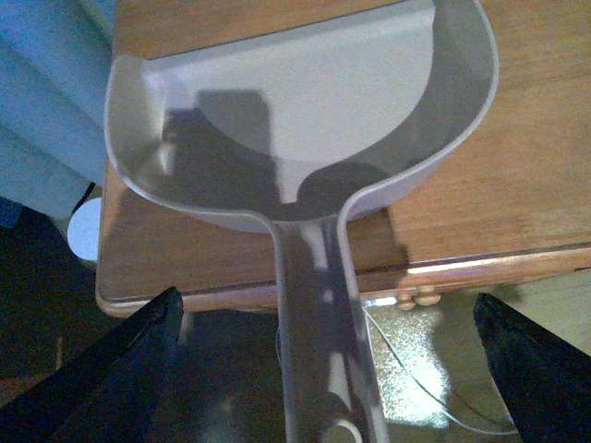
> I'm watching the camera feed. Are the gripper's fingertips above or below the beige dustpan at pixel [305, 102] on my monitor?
below
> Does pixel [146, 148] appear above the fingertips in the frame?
yes
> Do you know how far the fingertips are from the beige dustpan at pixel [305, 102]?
7 in
